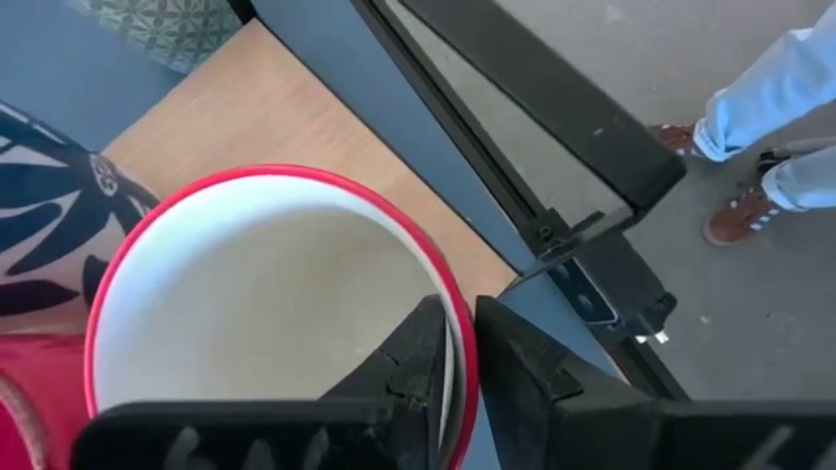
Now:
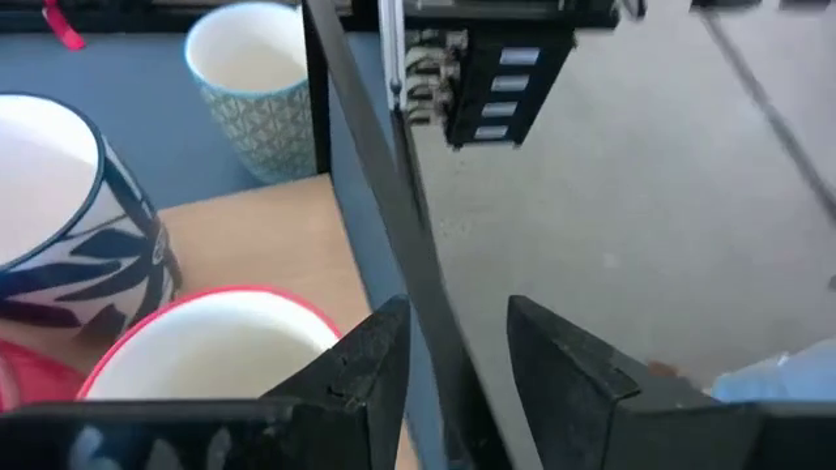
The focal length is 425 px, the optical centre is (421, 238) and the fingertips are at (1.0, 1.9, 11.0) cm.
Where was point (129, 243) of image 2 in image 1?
[51, 177]
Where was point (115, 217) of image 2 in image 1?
[1, 149]
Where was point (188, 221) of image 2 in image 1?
[139, 148]
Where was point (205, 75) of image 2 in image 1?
out of view
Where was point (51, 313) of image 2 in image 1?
[30, 290]
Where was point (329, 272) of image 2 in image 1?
[316, 123]
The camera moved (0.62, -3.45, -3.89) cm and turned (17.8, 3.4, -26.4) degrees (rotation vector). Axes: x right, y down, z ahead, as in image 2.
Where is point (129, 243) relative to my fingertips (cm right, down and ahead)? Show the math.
In image 1: (51, 177)
Lens distortion: small
Without the rotation = (51, 177) rotated by (-17.8, -3.4, 26.4) degrees = (65, 141)
Disparity in y = 141 - 243 = -102 px
Pixels from centre = 141 - 238 = -97 px
Depth = (focal length * move down - pixels from centre * move ahead) / disparity = (425 * (-3.45) - (-97) * (-3.89)) / (-102) = (-1466.25 - 377.33) / (-102) = -1843.58 / (-102) = 18.1 cm
Right of the camera ≈ -12.6 cm
Down from the camera ≈ 0.2 cm
From the fingertips = (right, down, depth) - fingertips = (-12.6, 0.2, 18.1) - (1.0, 1.9, 11.0) = (-13.6, -1.7, 7.1) cm
Is that point where the fingertips would close? no
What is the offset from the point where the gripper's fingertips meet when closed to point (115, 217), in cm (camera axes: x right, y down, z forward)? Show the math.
In image 1: (1, 149)
Lens distortion: small
Without the rotation = (1, 149) rotated by (-17.8, -3.4, 26.4) degrees = (41, 99)
Disparity in y = 99 - 217 = -118 px
Pixels from centre = 99 - 238 = -139 px
Depth = (focal length * move down - pixels from centre * move ahead) / disparity = (425 * (-3.45) - (-139) * (-3.89)) / (-118) = (-1466.25 - 540.71) / (-118) = -2006.96 / (-118) = 17.0 cm
Right of the camera ≈ -12.4 cm
Down from the camera ≈ -0.9 cm
From the fingertips = (right, down, depth) - fingertips = (-12.4, -0.9, 17.0) - (1.0, 1.9, 11.0) = (-13.4, -2.8, 6.0) cm
Is that point where the fingertips would close? no
